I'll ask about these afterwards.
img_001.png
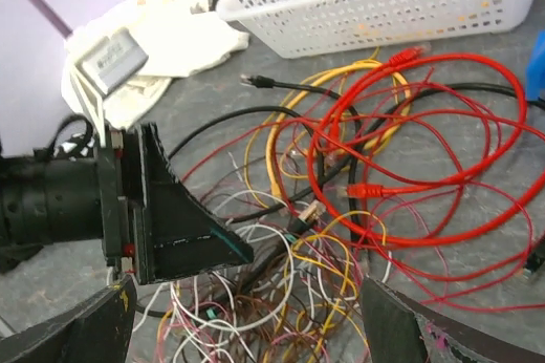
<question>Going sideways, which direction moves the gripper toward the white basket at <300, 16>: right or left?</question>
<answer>right</answer>
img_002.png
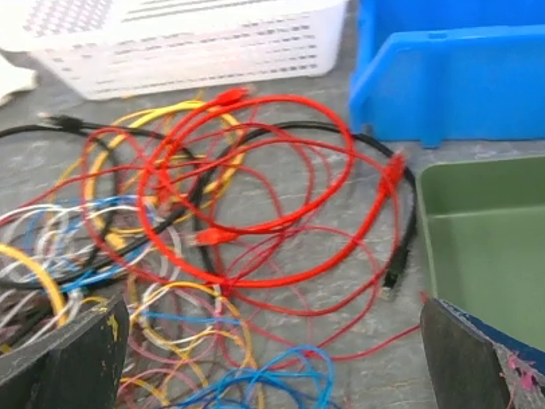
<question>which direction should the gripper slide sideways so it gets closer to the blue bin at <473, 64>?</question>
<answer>right</answer>
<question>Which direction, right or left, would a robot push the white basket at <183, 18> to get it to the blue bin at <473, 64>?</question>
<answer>right</answer>
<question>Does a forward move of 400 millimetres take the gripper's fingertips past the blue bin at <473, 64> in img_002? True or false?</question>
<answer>True.</answer>
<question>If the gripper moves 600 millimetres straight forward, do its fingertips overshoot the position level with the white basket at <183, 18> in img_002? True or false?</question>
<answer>True.</answer>
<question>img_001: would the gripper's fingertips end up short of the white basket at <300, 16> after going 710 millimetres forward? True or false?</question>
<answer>False.</answer>
